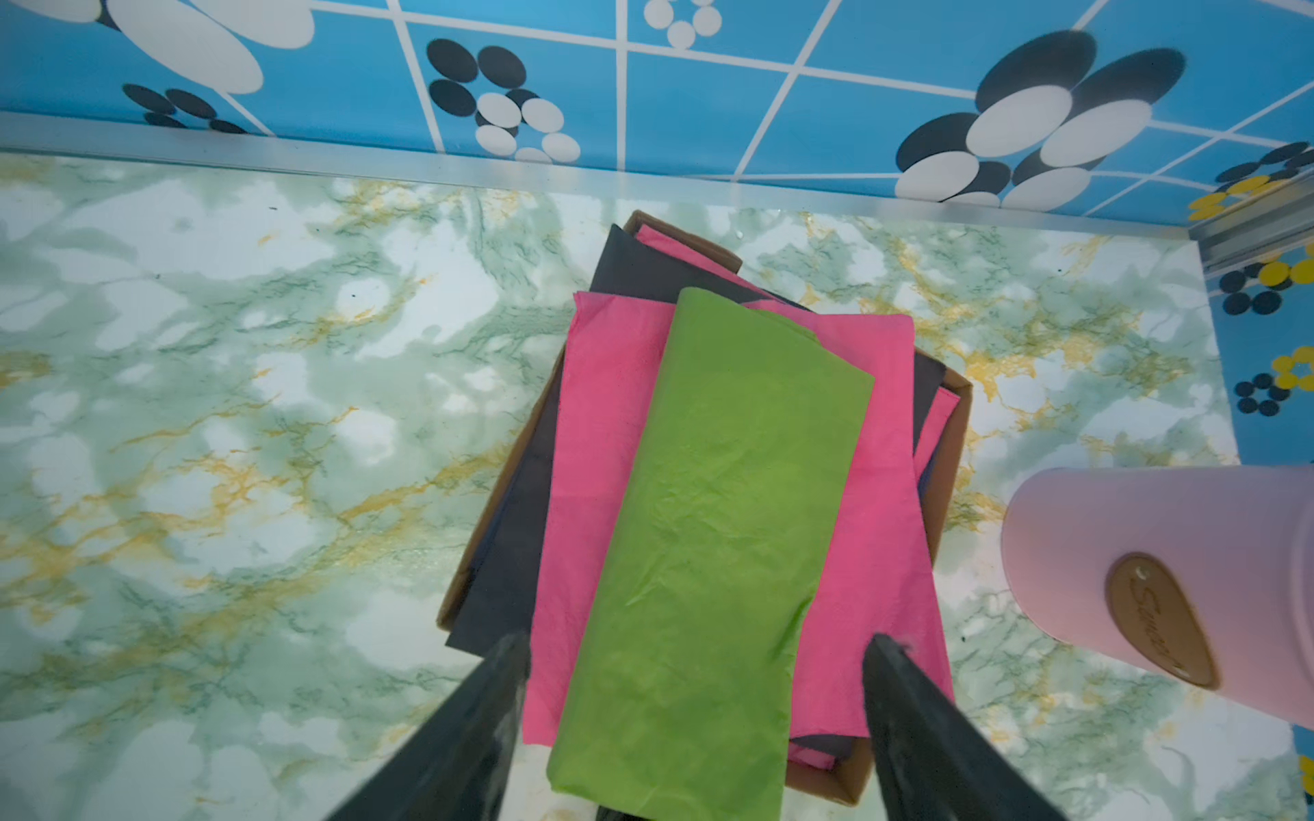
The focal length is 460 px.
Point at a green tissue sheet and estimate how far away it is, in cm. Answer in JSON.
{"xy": [673, 739], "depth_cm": 19.3}
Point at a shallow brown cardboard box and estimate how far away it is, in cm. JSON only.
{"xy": [837, 785], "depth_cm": 21.6}
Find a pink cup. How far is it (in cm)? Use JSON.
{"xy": [1220, 525], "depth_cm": 19.5}
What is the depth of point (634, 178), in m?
0.32
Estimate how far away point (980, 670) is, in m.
0.28
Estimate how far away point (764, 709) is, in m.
0.21
